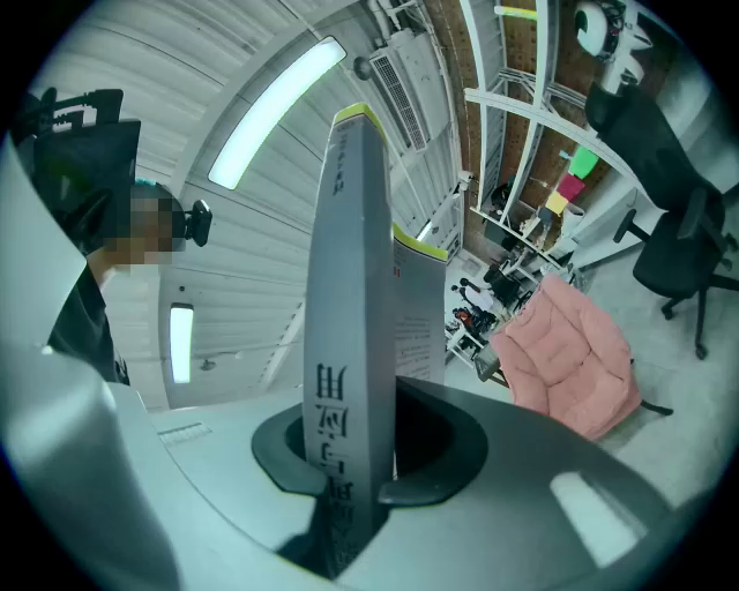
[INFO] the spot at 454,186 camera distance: 3491 mm
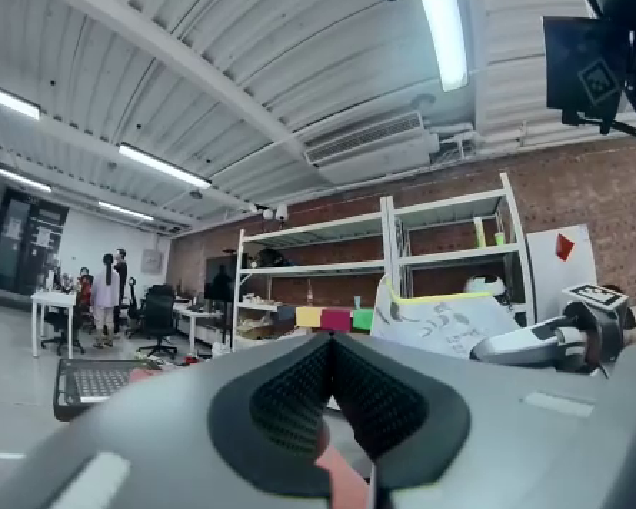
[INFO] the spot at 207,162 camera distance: 2698 mm
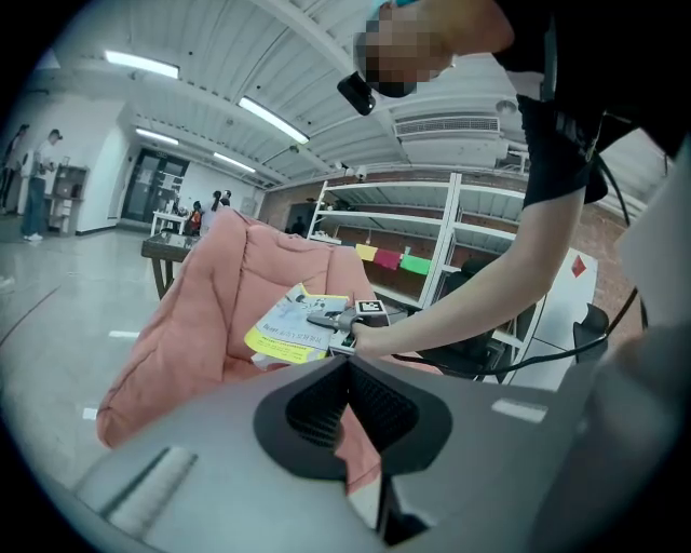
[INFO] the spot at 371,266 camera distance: 2582 mm
